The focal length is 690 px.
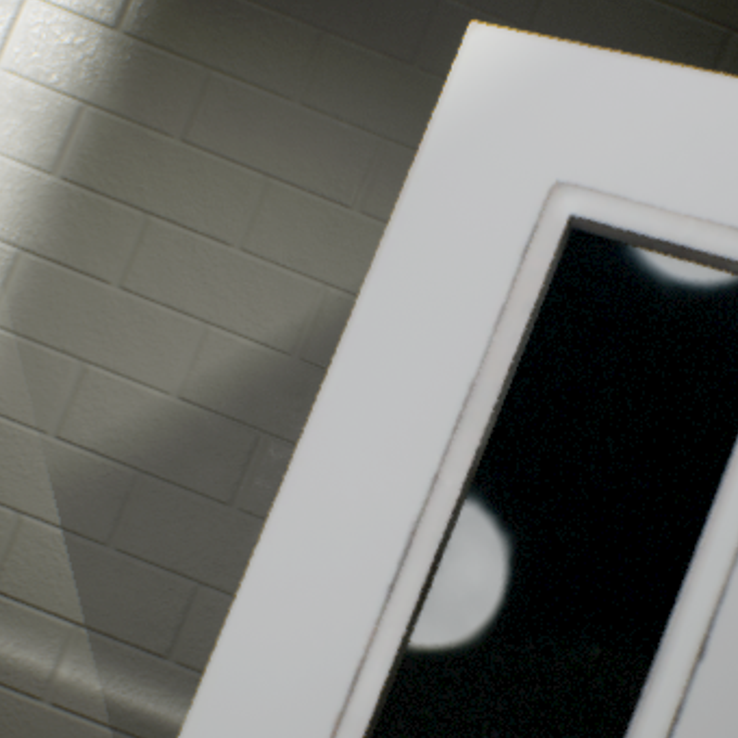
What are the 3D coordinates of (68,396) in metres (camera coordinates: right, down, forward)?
(-0.60, 0.07, 1.54)

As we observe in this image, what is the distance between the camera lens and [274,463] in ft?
4.80

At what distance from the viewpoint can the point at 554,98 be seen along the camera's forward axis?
0.82 m

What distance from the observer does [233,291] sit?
5.02ft

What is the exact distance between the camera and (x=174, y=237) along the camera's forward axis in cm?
156

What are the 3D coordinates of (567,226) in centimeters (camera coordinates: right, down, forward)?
(23, -16, 78)

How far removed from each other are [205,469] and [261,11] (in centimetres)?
97

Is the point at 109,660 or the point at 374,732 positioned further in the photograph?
the point at 109,660

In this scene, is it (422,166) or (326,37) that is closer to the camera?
(422,166)

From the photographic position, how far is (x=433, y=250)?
83cm

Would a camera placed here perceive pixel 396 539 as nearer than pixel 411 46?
Yes

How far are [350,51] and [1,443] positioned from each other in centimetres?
109

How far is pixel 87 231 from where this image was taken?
159 cm

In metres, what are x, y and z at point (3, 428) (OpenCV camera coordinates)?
(-0.73, 0.14, 1.54)

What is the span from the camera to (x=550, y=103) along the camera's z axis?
0.83 meters

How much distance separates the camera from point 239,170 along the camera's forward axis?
1.57 meters

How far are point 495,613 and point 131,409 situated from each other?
3.34 ft

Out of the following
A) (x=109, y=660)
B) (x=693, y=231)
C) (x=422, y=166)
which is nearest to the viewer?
(x=693, y=231)

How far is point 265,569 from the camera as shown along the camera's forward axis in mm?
808

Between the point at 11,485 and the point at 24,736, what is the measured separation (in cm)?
51

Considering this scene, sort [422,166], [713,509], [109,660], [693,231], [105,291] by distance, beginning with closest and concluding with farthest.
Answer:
[713,509] < [693,231] < [422,166] < [109,660] < [105,291]

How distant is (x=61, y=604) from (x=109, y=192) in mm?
855

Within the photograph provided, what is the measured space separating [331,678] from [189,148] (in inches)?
47.1
